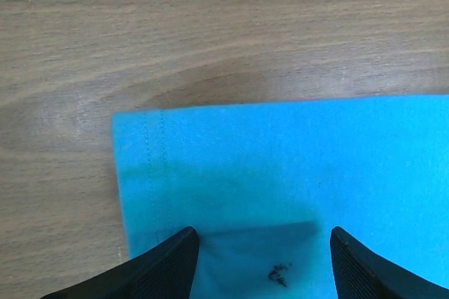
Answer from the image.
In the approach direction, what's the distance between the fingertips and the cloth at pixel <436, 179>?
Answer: About 34 mm along the axis.
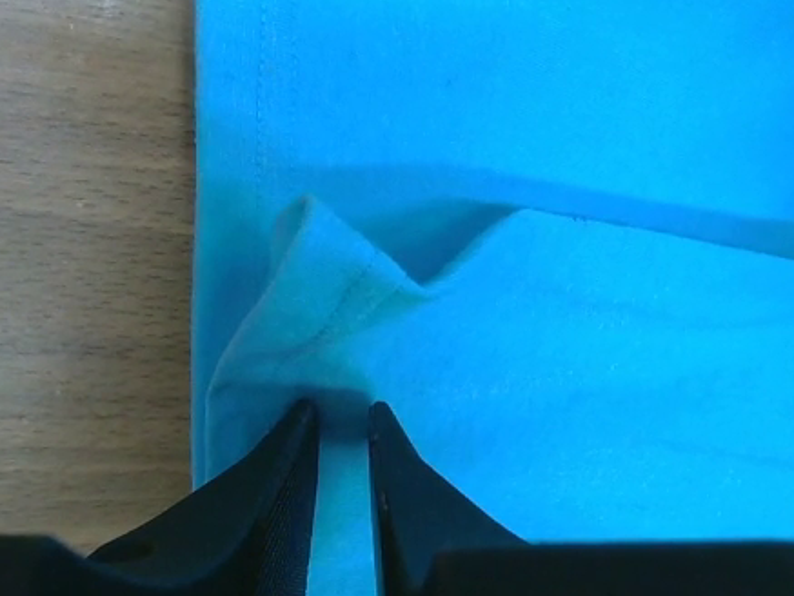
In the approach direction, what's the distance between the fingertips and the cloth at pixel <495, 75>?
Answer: About 46 mm along the axis.
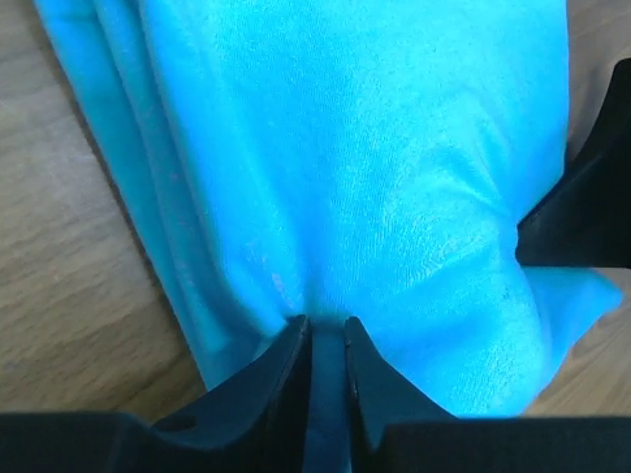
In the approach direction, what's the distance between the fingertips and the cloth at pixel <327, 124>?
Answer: About 39 mm along the axis.
